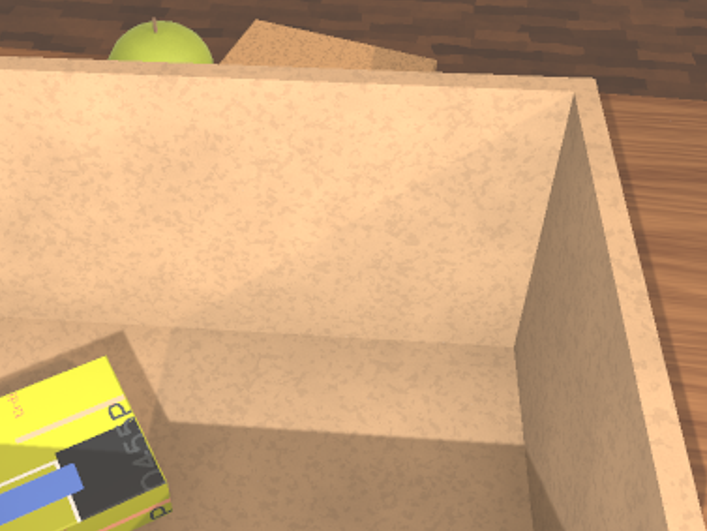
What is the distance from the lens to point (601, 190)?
0.358 m

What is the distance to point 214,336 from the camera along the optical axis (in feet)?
1.697

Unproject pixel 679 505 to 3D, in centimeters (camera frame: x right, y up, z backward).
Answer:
(8.7, -6.4, -27.2)

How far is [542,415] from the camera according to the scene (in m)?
0.438

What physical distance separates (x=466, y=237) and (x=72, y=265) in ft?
0.655

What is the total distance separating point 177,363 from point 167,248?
66mm

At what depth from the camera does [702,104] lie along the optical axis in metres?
0.676

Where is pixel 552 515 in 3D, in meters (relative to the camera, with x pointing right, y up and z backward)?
(0.081, -0.102, -0.411)

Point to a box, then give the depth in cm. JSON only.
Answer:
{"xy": [64, 468], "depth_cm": 42.9}

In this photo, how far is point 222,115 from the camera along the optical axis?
413 mm

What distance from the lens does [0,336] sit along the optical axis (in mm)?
511

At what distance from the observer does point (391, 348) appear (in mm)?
517

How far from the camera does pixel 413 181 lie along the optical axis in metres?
0.437
